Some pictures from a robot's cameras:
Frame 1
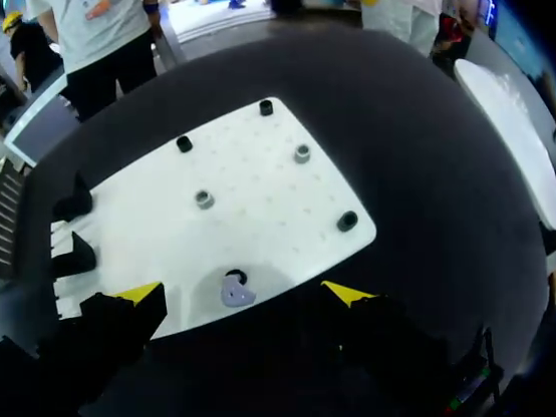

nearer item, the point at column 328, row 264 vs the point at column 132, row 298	The point at column 132, row 298
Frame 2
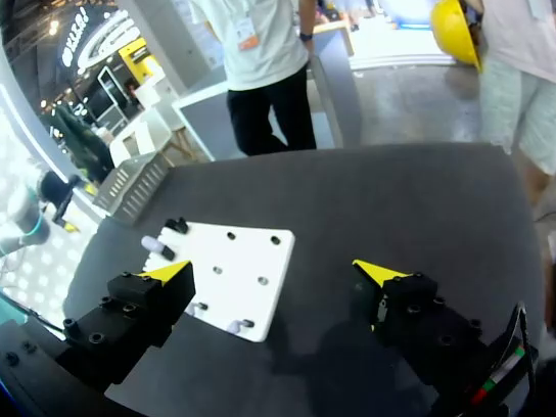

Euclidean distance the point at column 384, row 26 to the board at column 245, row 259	3917 millimetres
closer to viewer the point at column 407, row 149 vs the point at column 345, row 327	The point at column 345, row 327
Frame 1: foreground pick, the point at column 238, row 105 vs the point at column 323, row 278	The point at column 323, row 278
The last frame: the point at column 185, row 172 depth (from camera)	556 millimetres
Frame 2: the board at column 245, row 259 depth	308 millimetres
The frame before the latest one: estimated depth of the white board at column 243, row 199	148 millimetres
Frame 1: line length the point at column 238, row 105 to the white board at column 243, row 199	110 millimetres
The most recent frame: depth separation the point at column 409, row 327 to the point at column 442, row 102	1177 millimetres
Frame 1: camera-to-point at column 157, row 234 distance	139 millimetres
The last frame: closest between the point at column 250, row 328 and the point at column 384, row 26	The point at column 250, row 328
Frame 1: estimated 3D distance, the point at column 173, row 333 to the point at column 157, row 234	74 millimetres
